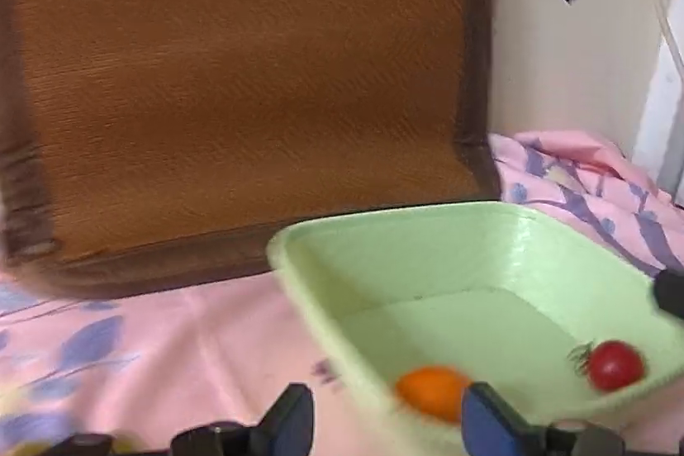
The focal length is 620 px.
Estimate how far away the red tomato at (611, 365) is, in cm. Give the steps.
Physical size ≈ 2.7 cm
Edge pixels: (587, 377), (639, 353)
Size in pixels = √((639 − 587)² + (377 − 353)²) = 57 px
Depth = focal length × physical size / size in pixels = 620 × 2.7 / 57 = 29.4 cm
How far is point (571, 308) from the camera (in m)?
0.342
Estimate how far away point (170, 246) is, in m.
0.372
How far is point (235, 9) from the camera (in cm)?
37.2
